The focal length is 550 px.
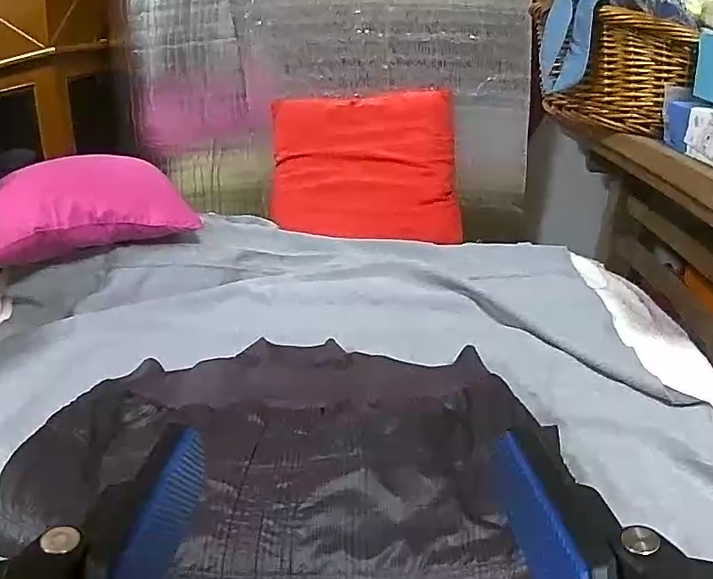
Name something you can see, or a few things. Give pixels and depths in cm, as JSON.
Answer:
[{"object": "pink pillow", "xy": [77, 209], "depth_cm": 79.4}, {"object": "grey sheet", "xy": [424, 298], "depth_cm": 81.7}, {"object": "jacket", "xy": [326, 477], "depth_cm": 42.3}, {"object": "red cushion", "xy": [366, 165], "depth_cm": 114.1}]

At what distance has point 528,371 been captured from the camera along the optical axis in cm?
65.1

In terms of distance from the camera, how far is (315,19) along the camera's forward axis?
3.717ft

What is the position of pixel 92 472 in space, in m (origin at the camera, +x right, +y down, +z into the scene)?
(-0.244, 0.171, 0.446)

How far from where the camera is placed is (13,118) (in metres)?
1.038

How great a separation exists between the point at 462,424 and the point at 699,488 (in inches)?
10.42

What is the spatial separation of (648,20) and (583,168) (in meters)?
0.598

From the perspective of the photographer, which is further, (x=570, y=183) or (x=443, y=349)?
(x=570, y=183)

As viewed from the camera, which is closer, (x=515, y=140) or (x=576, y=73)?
(x=576, y=73)

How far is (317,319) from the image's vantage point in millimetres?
782

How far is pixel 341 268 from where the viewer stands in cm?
91.6

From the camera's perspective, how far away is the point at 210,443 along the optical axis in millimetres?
473

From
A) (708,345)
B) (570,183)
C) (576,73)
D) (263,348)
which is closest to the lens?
(263,348)

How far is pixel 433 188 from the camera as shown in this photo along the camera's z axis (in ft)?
3.705

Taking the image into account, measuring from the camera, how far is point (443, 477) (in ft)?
1.418

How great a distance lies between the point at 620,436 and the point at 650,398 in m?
0.089

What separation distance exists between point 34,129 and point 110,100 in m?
0.241

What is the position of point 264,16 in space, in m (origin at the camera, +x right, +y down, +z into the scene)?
(-0.208, -0.624, 1.130)
